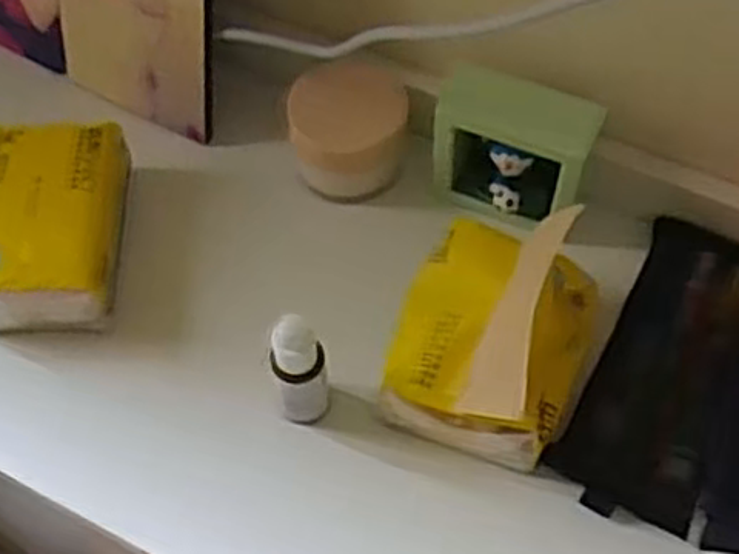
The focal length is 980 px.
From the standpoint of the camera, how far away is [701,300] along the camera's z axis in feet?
2.126

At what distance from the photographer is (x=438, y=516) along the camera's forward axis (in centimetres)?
72.1

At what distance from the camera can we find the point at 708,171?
63.9 cm

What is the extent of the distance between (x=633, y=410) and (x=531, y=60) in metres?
0.228

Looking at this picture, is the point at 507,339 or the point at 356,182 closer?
the point at 507,339

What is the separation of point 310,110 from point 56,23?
0.218 meters

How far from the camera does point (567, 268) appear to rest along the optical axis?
61.6 centimetres

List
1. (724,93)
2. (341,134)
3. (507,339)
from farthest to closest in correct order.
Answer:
(341,134) > (724,93) > (507,339)

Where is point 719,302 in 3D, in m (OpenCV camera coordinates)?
(0.228, 0.017, 0.646)

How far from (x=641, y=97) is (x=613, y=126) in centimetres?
2.5

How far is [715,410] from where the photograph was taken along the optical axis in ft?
1.929

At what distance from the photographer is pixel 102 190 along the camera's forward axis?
2.145 ft

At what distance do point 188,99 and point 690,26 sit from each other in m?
0.343

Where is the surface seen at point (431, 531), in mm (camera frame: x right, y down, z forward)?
(46, 186, 720)

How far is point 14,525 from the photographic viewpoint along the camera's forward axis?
1399 millimetres

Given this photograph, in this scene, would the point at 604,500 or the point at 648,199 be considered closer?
the point at 604,500

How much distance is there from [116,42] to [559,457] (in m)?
0.428

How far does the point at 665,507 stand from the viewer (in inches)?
22.60

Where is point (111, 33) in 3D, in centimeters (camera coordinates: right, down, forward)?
(-18.8, -17.8, 71.1)

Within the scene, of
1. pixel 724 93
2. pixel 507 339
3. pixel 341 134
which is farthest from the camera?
pixel 341 134

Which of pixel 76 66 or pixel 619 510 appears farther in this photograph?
pixel 76 66

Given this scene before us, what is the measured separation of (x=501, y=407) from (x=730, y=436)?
14.1 centimetres

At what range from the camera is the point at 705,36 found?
0.598 meters
